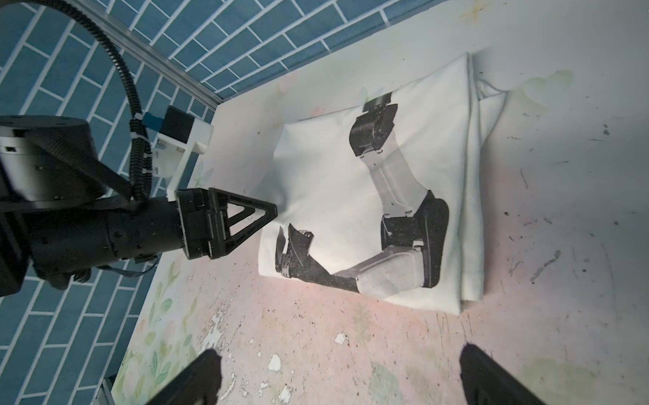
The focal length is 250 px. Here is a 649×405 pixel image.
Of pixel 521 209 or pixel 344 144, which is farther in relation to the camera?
pixel 344 144

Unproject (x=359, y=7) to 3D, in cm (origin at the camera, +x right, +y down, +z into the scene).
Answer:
(5.6, -28.5, 40.2)

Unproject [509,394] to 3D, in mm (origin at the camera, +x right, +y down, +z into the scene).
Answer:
(51, 50, 63)

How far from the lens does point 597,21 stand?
8.11 inches

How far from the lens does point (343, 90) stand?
38.9cm

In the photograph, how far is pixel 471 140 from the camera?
0.227 meters

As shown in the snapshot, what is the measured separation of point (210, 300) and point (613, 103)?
0.532 meters

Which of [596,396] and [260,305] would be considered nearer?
[596,396]

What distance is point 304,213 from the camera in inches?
12.71

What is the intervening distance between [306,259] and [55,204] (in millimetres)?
217

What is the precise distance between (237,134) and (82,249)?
0.413 metres

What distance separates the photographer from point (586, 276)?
155mm

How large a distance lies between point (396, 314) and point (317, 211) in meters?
0.144

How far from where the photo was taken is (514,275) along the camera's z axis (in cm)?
17.9

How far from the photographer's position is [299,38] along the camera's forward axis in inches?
19.30

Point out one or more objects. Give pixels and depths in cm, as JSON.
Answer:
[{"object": "t-shirt", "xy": [322, 171], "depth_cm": 33.3}]

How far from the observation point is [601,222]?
0.527ft

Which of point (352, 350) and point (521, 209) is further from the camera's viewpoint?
point (352, 350)
